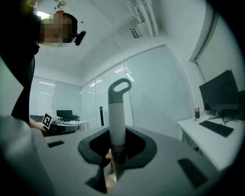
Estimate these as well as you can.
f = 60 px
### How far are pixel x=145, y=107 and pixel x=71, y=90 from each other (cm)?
293.5

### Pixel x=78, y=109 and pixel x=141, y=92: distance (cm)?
266.0

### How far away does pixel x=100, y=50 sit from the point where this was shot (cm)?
202.9

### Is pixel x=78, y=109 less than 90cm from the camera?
No.

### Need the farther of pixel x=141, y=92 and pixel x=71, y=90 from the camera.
pixel x=71, y=90

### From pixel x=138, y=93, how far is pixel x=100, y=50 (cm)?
247.3

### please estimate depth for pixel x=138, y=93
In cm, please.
114.0

